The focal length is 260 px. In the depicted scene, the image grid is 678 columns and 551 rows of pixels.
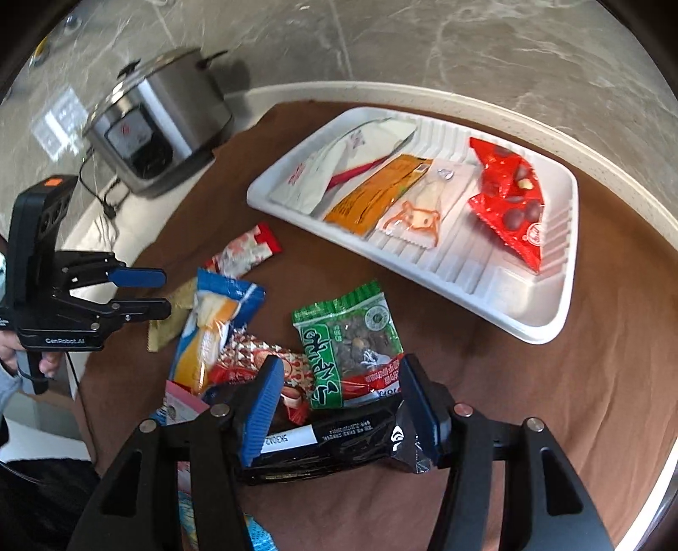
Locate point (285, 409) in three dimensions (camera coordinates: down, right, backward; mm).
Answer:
(74, -34, -147)

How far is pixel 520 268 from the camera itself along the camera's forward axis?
0.16 m

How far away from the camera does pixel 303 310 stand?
0.18 meters

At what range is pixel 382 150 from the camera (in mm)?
232

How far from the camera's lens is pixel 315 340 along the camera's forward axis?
15.8 cm

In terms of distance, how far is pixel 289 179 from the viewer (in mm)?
221

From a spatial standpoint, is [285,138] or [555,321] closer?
[555,321]

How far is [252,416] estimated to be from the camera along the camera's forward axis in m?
0.07

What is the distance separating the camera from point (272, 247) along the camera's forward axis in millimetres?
212

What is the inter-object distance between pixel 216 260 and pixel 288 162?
0.12 meters

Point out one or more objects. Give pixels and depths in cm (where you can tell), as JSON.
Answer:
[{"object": "brown cloth", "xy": [565, 381]}, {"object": "green packet", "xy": [350, 339], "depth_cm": 16.3}]

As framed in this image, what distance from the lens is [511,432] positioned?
0.204 feet

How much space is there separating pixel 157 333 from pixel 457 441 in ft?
0.78

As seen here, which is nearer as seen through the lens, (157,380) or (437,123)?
(157,380)

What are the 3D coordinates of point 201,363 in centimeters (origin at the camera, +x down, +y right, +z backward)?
(4.7, -8.9, -14.6)

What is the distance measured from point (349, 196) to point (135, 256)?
0.32m

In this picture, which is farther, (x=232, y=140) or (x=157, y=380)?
(x=232, y=140)

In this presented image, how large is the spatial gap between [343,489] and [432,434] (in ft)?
0.32
